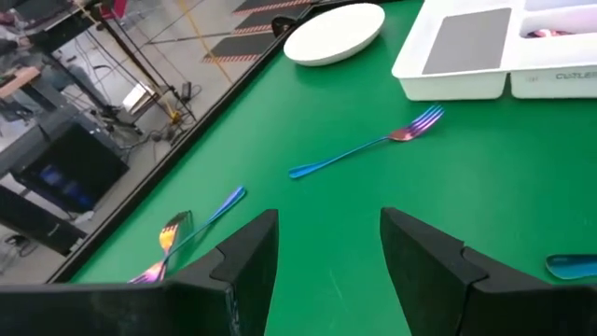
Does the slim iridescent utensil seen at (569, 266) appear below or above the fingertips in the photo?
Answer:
below
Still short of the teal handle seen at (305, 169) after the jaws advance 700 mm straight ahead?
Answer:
nope
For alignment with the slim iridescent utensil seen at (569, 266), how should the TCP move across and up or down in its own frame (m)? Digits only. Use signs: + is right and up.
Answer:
0.191, -0.088
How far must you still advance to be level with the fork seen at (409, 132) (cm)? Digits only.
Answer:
27.2
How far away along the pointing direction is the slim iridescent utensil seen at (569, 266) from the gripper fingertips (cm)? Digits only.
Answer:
9.1
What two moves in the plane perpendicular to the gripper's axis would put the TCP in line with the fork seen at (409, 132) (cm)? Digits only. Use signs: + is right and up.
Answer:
12.2, -2.6
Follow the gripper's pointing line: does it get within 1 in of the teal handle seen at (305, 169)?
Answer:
nope
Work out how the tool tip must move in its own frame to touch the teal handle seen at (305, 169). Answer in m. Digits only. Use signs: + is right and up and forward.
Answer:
-0.006, -0.078, 0.281
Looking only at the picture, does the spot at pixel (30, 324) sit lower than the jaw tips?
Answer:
yep
